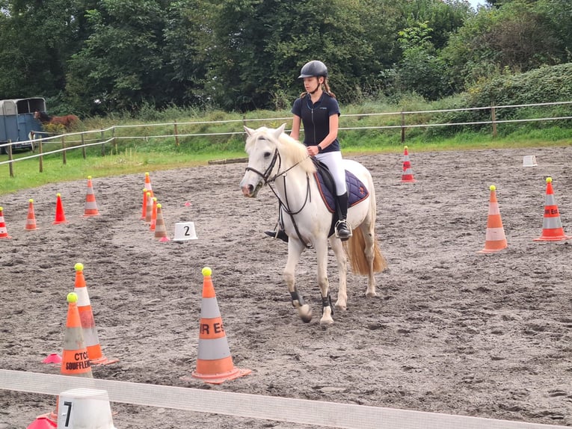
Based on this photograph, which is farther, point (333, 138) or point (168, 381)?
point (333, 138)

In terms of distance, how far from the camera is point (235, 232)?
42.3 feet

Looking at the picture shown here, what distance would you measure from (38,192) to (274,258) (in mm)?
10855

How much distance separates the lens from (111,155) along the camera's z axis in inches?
1123

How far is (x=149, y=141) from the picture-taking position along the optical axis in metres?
30.7

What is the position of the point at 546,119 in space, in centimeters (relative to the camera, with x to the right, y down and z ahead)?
(820, -298, 2421)

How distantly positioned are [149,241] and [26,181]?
10.3 metres

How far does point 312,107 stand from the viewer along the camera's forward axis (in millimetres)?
7871

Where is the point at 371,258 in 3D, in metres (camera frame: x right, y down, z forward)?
(0.96, 0.49, 8.61)

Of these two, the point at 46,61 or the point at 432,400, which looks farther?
the point at 46,61

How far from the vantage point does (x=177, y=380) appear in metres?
5.92

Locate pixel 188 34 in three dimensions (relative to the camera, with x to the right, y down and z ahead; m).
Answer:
(-5.39, -10.01, 42.63)

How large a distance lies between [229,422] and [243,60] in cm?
3432

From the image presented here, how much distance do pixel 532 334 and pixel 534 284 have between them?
5.81 ft

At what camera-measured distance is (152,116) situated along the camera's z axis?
38691 mm

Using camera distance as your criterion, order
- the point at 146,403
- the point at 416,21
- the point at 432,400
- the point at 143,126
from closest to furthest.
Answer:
1. the point at 146,403
2. the point at 432,400
3. the point at 143,126
4. the point at 416,21

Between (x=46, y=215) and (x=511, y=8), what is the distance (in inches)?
938

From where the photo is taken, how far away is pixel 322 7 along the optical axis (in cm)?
3591

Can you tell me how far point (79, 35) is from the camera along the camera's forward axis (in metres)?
49.5

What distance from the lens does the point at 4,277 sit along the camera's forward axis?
33.8 ft

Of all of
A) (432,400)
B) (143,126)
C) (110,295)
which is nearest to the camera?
(432,400)

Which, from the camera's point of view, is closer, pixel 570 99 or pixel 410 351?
pixel 410 351

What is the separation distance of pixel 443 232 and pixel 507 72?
17271mm
